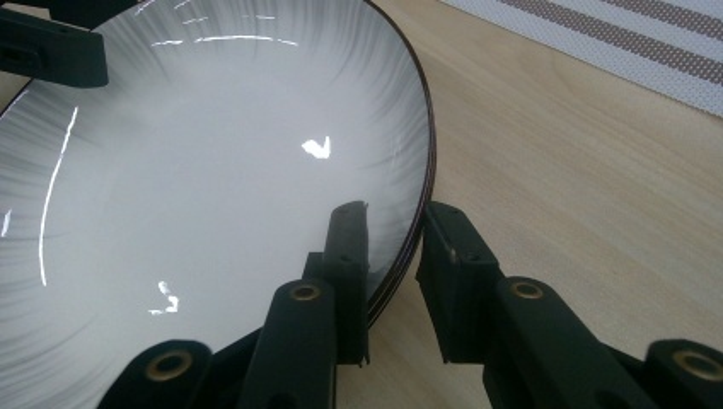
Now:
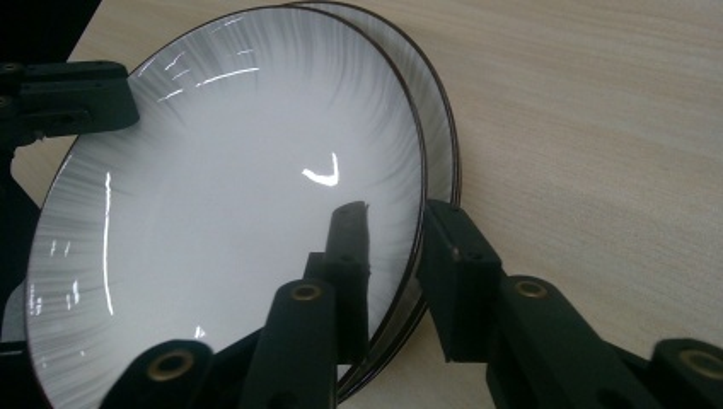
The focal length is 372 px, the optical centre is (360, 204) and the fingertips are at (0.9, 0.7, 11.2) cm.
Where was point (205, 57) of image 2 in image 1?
[204, 11]
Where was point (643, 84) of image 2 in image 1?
[613, 187]
